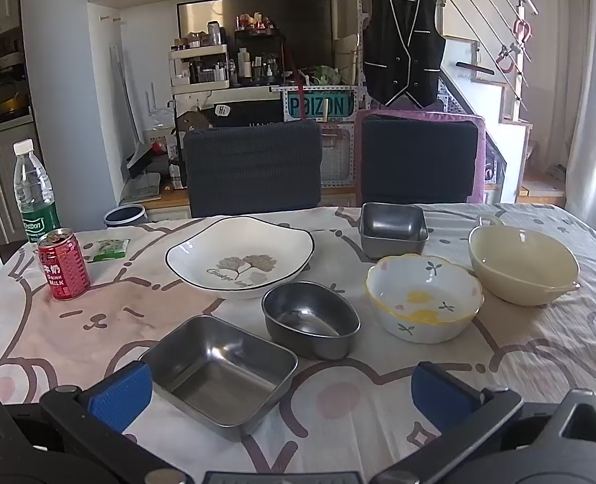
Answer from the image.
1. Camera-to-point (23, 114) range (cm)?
The depth is 187 cm.
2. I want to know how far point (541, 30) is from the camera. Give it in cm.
Looks like 233 cm.
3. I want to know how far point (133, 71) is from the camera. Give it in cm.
Depth: 230 cm.
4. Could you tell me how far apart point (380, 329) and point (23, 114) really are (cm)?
Approximately 242 cm.
